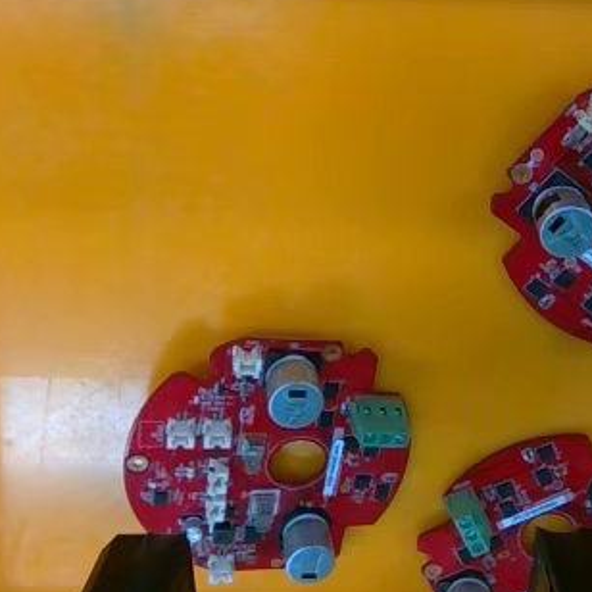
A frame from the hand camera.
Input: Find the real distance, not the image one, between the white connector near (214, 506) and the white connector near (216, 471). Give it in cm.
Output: The distance is about 1.4 centimeters.
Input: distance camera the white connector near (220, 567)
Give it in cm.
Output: Around 25.0 centimeters.
